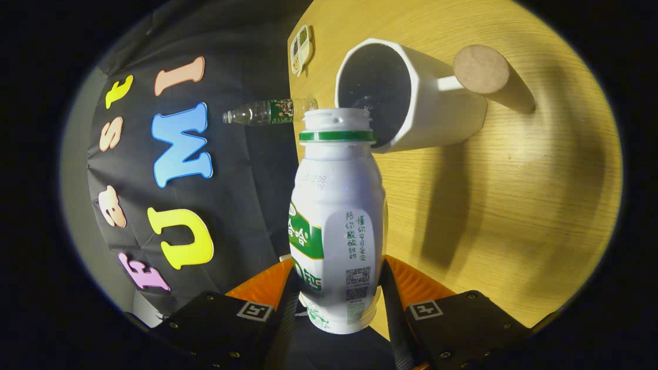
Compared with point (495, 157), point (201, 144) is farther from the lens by 53 centimetres.
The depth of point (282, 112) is 38 centimetres.
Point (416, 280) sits 9 centimetres from the camera.
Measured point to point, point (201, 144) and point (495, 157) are 84 centimetres apart.
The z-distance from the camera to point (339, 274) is 9 centimetres.
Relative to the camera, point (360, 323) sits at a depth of 11 centimetres.
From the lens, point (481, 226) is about 13 centimetres away.
